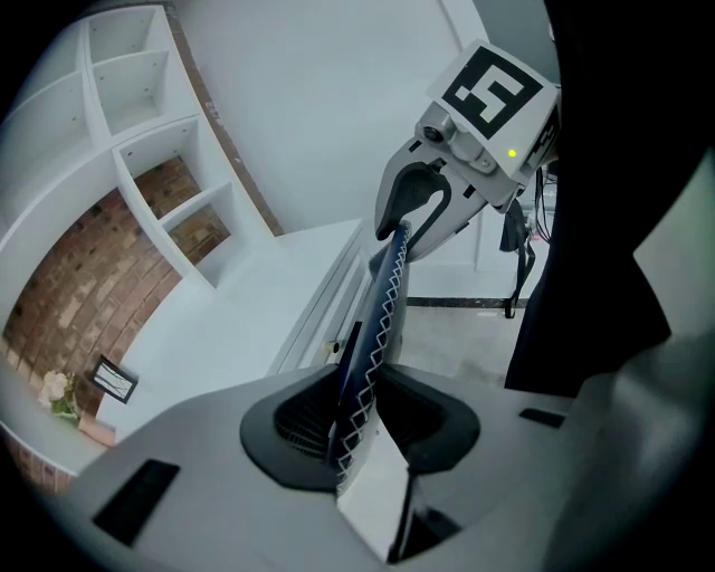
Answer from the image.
Out of the surface at column 393, row 253 and the surface at column 480, row 297, which one is the farther away?
Answer: the surface at column 480, row 297
Out of the surface at column 435, row 278 and the surface at column 323, row 173, which one is the farther away?
Answer: the surface at column 435, row 278
Out of the surface at column 489, row 234 and the surface at column 467, row 350, which one is the farther away?
Answer: the surface at column 467, row 350
Tell me the distance from the viewpoint to the surface at column 308, row 293.
Answer: I'd say 0.269 m.
What's the as-the-crow-flies distance from the surface at column 308, row 293 to the surface at column 467, row 350?
Answer: Looks like 0.868 m.
How much is the distance from the surface at column 393, row 253 to the surface at column 489, row 234?
Answer: Approximately 0.684 m.
